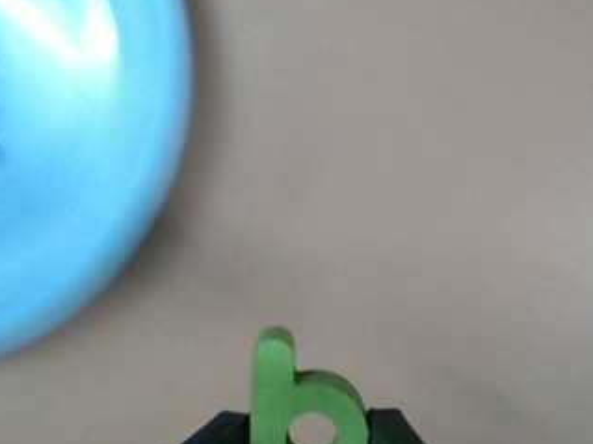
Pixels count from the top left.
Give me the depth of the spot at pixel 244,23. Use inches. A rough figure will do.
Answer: 10in
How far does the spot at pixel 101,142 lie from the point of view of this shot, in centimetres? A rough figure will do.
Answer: 25cm
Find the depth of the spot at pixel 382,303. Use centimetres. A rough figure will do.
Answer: 26cm
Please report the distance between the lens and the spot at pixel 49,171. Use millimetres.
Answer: 258mm
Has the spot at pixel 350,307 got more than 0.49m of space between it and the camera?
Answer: no
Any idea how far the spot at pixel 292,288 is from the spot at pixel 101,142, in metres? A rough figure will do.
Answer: 0.08m
